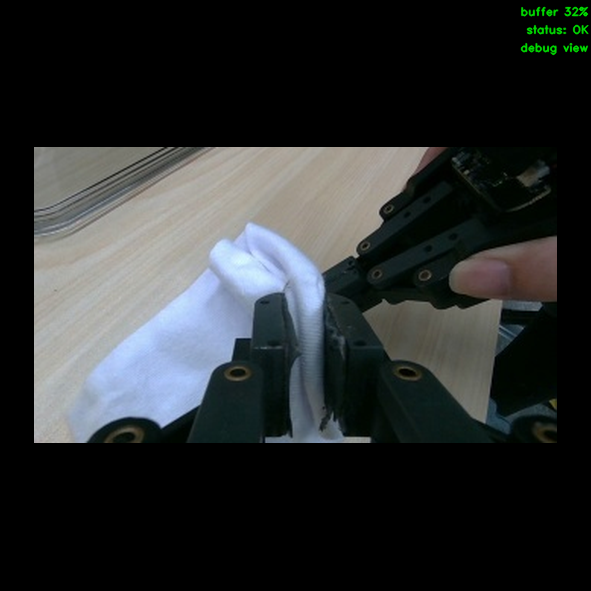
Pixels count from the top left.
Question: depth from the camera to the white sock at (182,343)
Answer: roughly 16.0cm

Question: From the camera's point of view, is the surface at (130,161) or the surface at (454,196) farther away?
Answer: the surface at (130,161)

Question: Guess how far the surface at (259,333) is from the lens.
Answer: roughly 8.1cm

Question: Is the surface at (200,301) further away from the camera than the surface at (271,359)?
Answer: yes

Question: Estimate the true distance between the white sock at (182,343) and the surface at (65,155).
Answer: roughly 14.3cm

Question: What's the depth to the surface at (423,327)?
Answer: roughly 22.9cm

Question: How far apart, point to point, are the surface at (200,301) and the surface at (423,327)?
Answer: roughly 15.1cm

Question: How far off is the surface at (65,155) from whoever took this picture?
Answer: roughly 19.3cm

